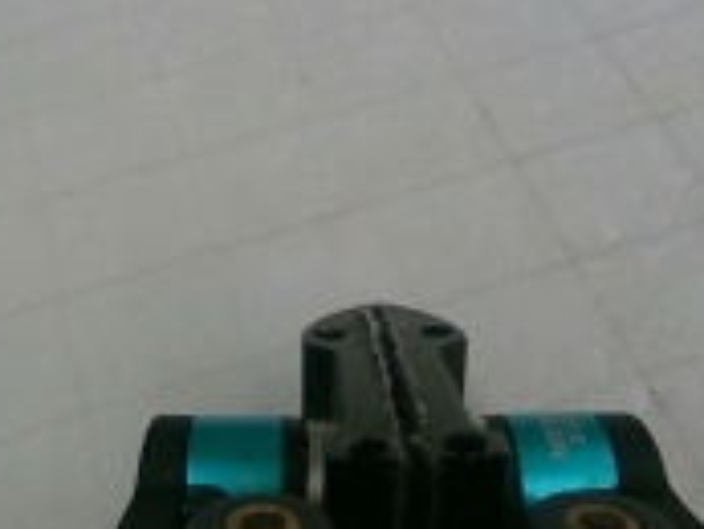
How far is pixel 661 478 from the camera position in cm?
7.4

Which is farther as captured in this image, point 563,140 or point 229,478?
point 563,140

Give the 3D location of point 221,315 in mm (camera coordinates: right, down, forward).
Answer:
(-19, 7, 125)

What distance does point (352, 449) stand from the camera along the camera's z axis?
0.072 m

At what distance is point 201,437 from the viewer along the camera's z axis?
77mm

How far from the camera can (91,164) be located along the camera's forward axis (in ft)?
0.471

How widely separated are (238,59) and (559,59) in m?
0.054

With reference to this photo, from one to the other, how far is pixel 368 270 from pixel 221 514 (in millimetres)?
68

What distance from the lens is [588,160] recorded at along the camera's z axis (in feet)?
0.458

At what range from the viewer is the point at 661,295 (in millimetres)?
124

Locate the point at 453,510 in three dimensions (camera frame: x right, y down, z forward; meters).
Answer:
(0.008, 0.020, 0.070)

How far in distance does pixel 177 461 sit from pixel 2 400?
0.054 meters

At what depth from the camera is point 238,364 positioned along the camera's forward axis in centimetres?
12.0

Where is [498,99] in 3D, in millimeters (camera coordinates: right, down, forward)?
(23, -26, 148)

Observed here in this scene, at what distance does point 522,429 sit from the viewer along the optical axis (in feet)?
0.253

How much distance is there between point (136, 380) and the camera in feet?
0.392

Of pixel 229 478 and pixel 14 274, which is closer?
pixel 229 478

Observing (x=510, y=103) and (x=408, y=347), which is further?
(x=510, y=103)

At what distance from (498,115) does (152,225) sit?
57 mm

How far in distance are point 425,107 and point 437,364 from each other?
0.073 metres

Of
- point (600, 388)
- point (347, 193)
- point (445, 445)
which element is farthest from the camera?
point (347, 193)

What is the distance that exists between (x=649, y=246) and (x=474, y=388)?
34mm

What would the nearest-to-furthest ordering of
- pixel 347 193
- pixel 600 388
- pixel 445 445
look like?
pixel 445 445, pixel 600 388, pixel 347 193
